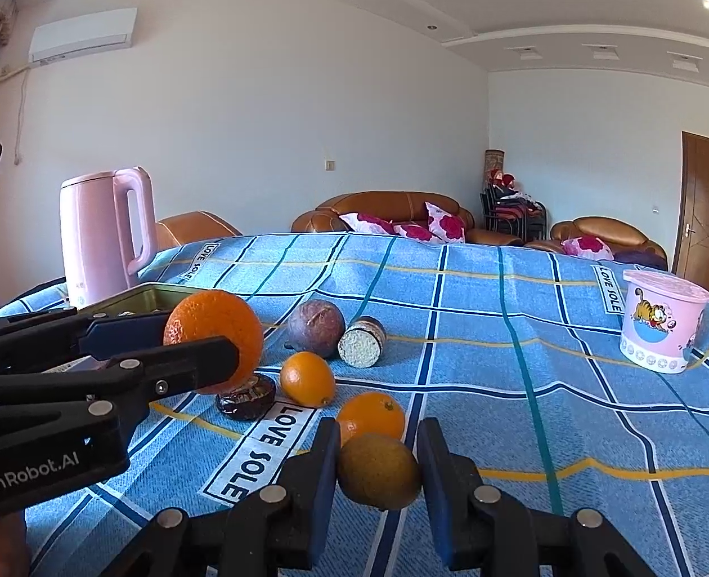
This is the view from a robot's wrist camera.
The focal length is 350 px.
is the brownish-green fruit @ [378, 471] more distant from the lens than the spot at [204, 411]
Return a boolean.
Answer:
False
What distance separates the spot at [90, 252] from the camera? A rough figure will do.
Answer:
42 cm.
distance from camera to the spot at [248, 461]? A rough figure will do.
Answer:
16 cm.
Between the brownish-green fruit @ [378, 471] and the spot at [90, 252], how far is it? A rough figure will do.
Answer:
55 cm.
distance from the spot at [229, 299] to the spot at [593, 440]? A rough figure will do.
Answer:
21 cm.
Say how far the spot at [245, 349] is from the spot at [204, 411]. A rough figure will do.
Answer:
10 cm.
